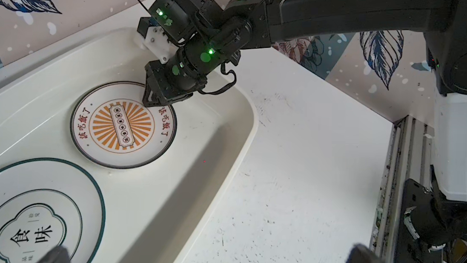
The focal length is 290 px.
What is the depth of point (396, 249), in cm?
48.6
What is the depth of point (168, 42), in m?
0.466
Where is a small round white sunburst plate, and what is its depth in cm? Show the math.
Location: (122, 134)
Opposite edges: (84, 96), (159, 156)
Span in pixels = sqrt((159 - 84)^2 + (156 - 96)^2) = 96 px
Physical span: about 17.7 cm
Distance = focal length * physical span / span in pixels = 290 * 17.7 / 96 = 53.5 cm
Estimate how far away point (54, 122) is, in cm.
48.7
